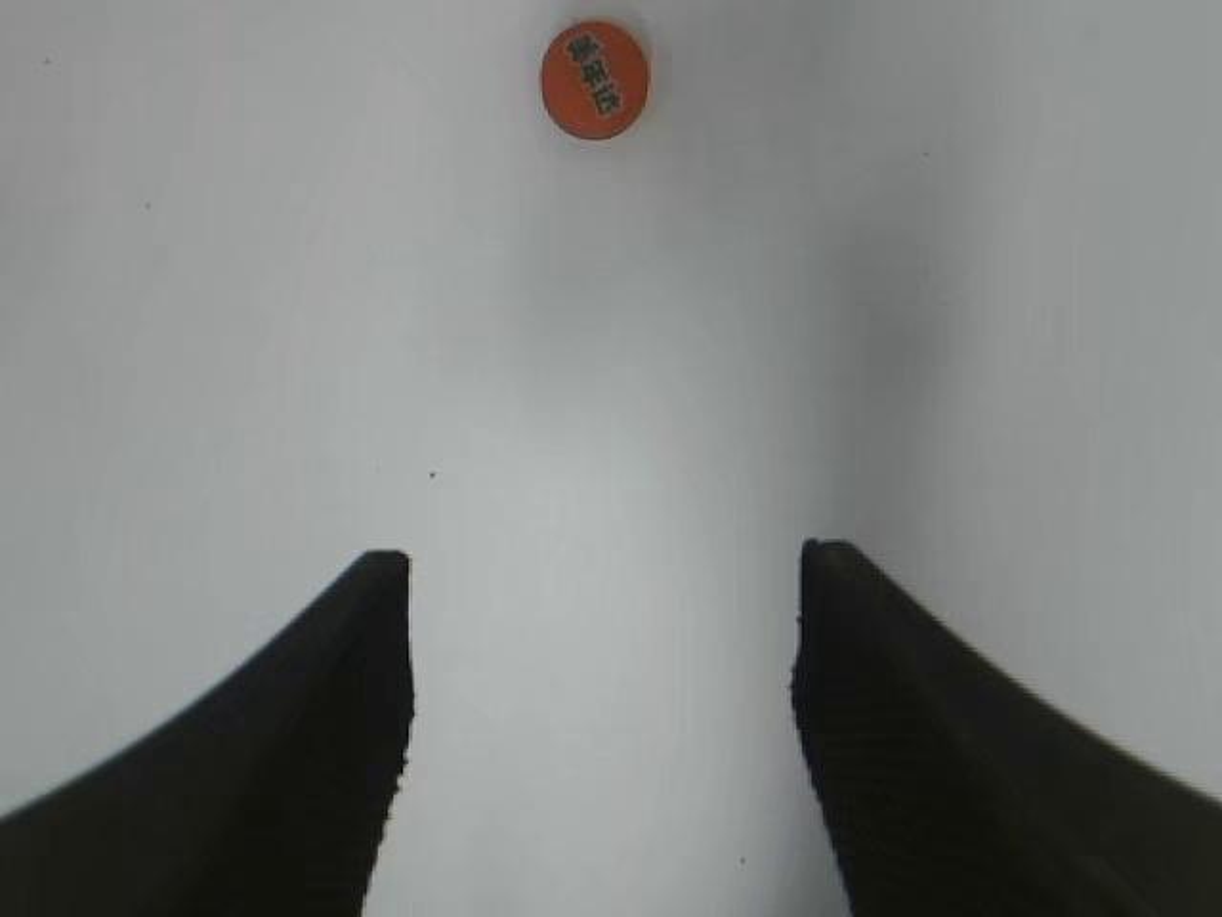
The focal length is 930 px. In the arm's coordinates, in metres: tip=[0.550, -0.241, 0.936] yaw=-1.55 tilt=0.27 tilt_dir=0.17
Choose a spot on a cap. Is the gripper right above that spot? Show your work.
Cap: pixel (594, 81)
Spot straight below the gripper: (617, 425)
Error right in the image ≈ -0.006 m
Error up in the image ≈ 0.093 m
Image right, in the arm's axes = (cos(yaw), sin(yaw)) = (cos(-1.55), sin(-1.55)) = (0.021, -1.000)
Image up, in the arm's axes = (-sin(yaw), cos(yaw)) = (1.000, 0.021)
Move = error right × image right + error up × image up = -0.006 × (0.021, -1.000) + 0.093 × (1.000, 0.021) = (0.093, 0.008) m
New position = tip + move = (0.550, -0.241) + (0.093, 0.008) = (0.643, -0.233) m
Length of the move = √(0.093² + 0.008²) = 0.093 m
Lined up (within 0.02 m)? 0.093 ≥ 0.02, so no
